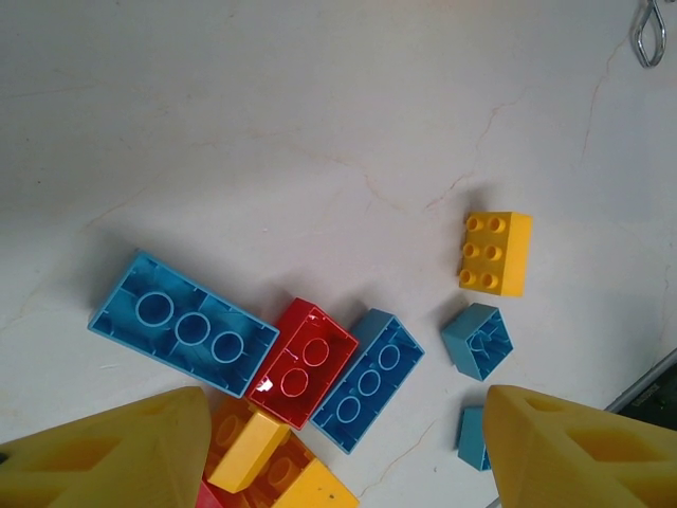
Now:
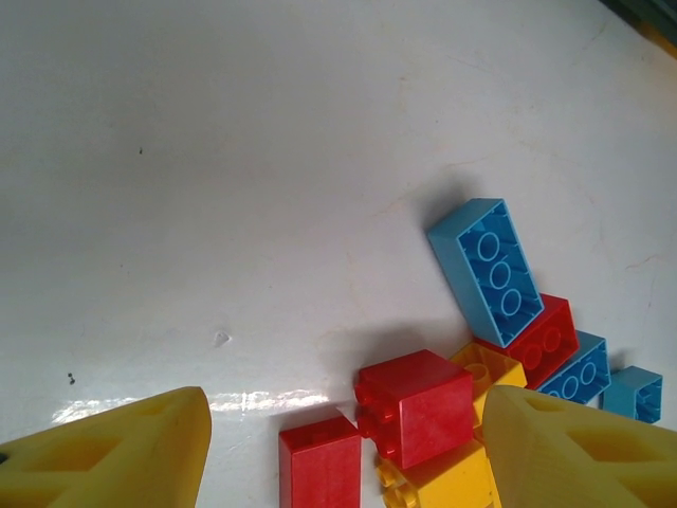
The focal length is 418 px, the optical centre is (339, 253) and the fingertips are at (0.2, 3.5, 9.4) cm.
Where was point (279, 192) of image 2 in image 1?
out of view
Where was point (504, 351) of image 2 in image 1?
[242, 400]
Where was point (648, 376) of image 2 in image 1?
[485, 312]
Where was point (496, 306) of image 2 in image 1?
[208, 359]
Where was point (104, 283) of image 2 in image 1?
out of view
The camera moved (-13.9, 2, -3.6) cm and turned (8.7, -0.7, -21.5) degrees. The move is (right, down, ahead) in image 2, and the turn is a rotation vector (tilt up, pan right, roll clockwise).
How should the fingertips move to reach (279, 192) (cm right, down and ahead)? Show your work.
In image 1: out of view, so can't triangulate
Estimated depth ≈ 16.1 cm
Right of the camera = (x − centre x) × depth ÷ focal length = (279 − 339) × 16.1 ÷ 418 = -2.3 cm
Down from the camera = (y − centre y) × depth ÷ focal length = (192 − 253) × 16.1 ÷ 418 = -2.3 cm
From the fingertips = (right, down, depth) − fingertips = (-2.3, -2.3, 16.1) − (0.2, 3.5, 9.4) = (-2.5, -5.8, 6.7) cm
Would the fingertips close on that exact spot? no
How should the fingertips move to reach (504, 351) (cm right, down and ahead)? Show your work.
In image 1: (242, 400)
Lens distortion: small
With the camera's turn undone = (242, 400) rotated by (-8.7, 0.7, 21.5) degrees = (180, 425)
Disparity in x = 180 − 504 = -324 px
Pixels from centre = 180 − 339 = -159 px
Depth = (focal length × move right − pixels from centre × move ahead) ÷ disparity = (418 × (-13.9) − (-159) × (-3.6)) ÷ (-324) = (-5810.2 − 572.4) ÷ (-324) = -6382.6 ÷ (-324) = 19.7 cm
Right of the camera = (x − centre x) × depth ÷ focal length = (504 − 339) × 19.7 ÷ 418 = 7.8 cm
Down from the camera = (y − centre y) × depth ÷ focal length = (351 − 253) × 19.7 ÷ 418 = 4.6 cm
From the fingertips = (right, down, depth) − fingertips = (7.8, 4.6, 19.7) − (0.2, 3.5, 9.4) = (7.6, 1.1, 10.3) cm
Would the fingertips close on that exact spot? no
